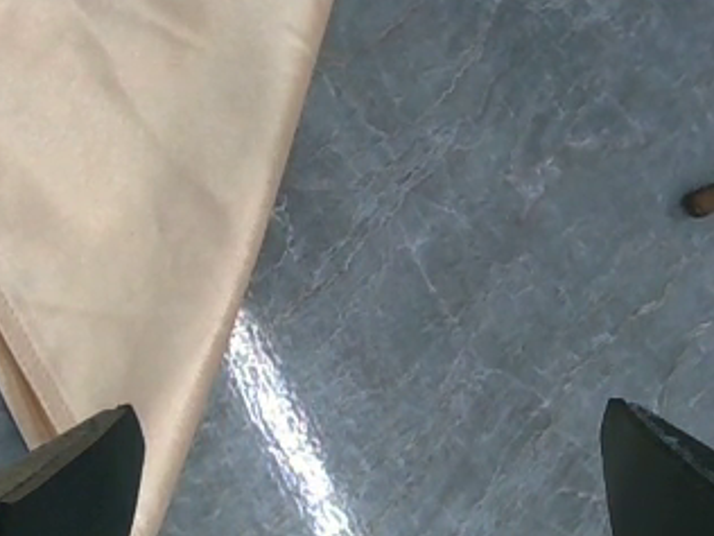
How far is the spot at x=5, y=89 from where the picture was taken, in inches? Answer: About 12 inches.
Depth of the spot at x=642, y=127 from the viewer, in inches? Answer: About 17 inches.
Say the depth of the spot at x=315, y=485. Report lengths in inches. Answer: About 14 inches.
